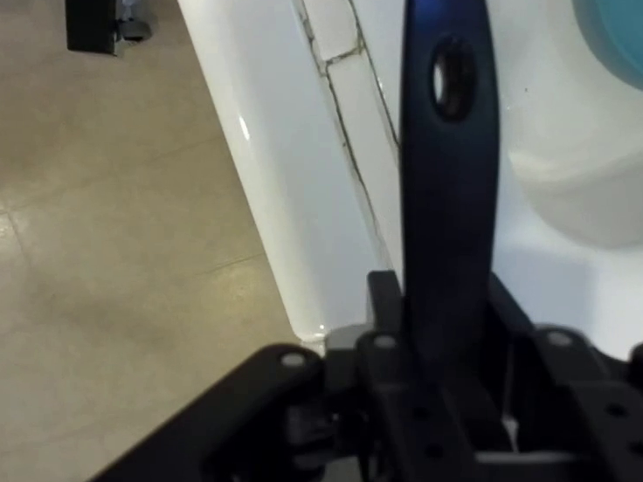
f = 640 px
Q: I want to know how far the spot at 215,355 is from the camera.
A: 1260 mm
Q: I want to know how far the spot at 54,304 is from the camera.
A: 1276 mm
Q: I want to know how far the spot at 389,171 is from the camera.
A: 230 mm
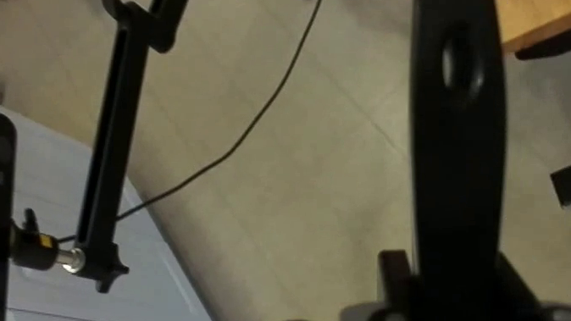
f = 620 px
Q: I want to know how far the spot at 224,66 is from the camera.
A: 2013 mm
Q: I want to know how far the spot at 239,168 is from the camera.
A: 1846 mm
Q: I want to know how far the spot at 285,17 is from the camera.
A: 1942 mm
